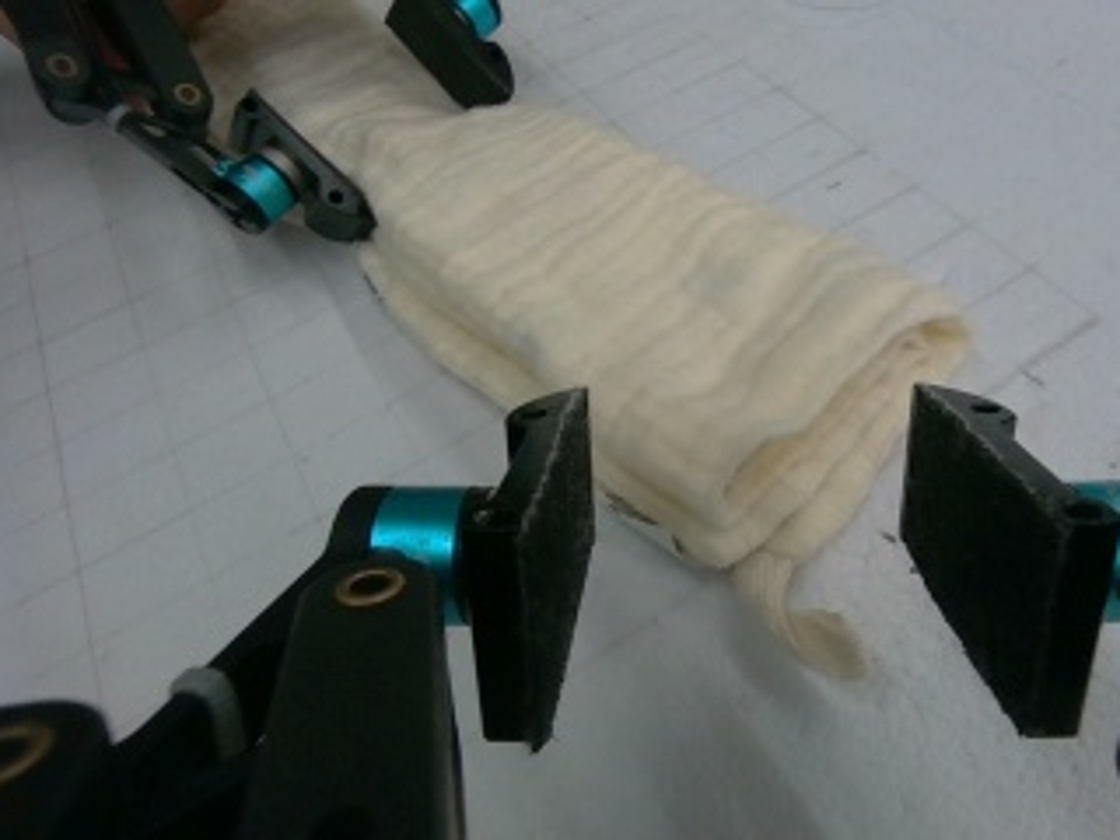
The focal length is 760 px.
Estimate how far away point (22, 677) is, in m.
0.147
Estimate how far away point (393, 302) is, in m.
0.189
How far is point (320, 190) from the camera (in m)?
0.188
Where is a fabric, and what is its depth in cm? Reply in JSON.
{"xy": [572, 267], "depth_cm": 16.7}
